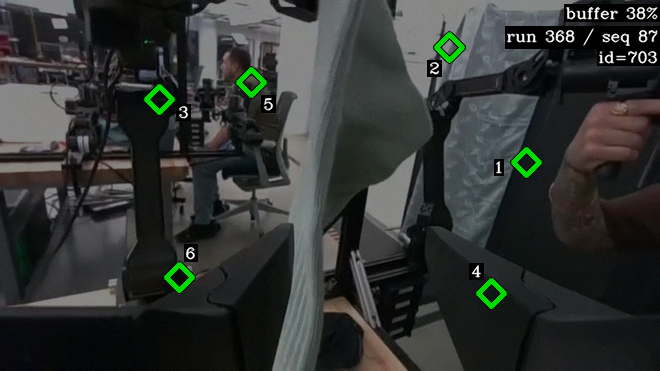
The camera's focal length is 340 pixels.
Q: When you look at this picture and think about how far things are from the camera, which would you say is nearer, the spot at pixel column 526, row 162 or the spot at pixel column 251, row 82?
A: the spot at pixel column 526, row 162
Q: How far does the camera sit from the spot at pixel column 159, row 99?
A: about 0.50 m
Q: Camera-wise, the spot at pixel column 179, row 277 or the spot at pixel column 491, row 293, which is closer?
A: the spot at pixel column 491, row 293
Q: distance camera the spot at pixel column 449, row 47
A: about 2.36 m
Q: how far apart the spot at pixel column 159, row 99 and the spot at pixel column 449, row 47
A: about 2.33 m
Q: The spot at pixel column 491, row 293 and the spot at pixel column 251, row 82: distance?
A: about 2.62 m
